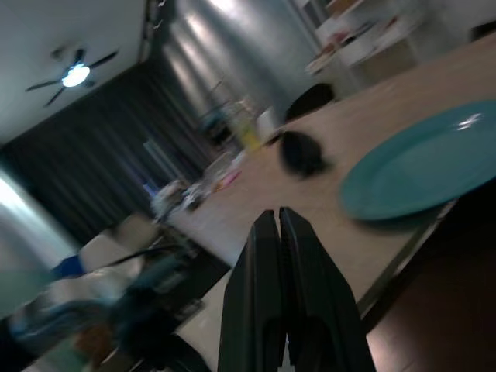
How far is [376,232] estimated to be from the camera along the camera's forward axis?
0.311m

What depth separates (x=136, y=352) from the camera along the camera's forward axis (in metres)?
0.308

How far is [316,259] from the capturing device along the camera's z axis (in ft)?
0.254

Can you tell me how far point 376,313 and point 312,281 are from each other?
21.5 cm

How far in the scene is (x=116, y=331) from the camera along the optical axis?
0.309 meters

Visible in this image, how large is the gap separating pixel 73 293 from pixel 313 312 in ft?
1.279

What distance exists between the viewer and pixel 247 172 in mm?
1008

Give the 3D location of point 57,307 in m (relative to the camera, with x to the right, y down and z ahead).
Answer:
(-0.223, 0.148, 0.359)

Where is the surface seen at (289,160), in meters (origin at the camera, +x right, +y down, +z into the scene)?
(0.082, -0.041, 0.626)

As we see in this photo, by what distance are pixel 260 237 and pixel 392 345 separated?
0.638ft

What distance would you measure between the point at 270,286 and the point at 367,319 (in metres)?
0.219

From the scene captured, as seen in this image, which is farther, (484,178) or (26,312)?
(26,312)

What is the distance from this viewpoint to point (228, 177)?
114.4 centimetres

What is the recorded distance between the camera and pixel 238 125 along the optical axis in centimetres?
122.8

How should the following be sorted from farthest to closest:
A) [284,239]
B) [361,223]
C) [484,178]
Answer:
[361,223] → [484,178] → [284,239]

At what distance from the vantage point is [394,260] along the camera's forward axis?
0.265 m

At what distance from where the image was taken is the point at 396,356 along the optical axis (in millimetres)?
210

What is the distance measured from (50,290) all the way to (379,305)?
37.5 centimetres

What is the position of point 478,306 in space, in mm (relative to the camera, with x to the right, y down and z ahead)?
(150, 82, 203)

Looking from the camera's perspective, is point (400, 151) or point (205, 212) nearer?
point (400, 151)

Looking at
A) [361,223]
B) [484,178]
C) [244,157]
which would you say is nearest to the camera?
[484,178]

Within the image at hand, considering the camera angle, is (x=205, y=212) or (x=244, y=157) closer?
(x=205, y=212)
